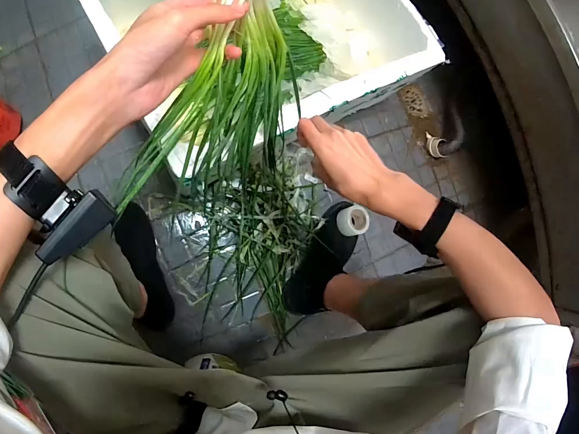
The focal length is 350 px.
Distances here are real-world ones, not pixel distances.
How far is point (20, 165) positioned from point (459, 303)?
43.6cm

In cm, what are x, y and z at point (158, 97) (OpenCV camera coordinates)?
(-9.7, -9.4, 24.7)

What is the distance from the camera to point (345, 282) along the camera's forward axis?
64.0 centimetres

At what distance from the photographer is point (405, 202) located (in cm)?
37.4

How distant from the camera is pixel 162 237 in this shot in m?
0.75

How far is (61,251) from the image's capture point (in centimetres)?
22.9

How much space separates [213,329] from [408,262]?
51.2 cm

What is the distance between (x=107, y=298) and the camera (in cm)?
36.2

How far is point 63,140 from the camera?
19.9 cm

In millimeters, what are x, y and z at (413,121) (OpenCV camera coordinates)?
(383, -282, 982)

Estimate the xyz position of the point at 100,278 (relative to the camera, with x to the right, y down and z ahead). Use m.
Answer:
(-0.213, 0.069, 0.352)

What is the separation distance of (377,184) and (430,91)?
793mm

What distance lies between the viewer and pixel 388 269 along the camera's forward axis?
929mm

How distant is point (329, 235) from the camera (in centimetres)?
81.5

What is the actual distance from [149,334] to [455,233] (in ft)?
2.25

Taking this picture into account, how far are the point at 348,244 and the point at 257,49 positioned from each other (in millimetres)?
579

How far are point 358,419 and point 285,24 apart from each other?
79.4 cm

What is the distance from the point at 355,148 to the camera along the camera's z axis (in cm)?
42.1
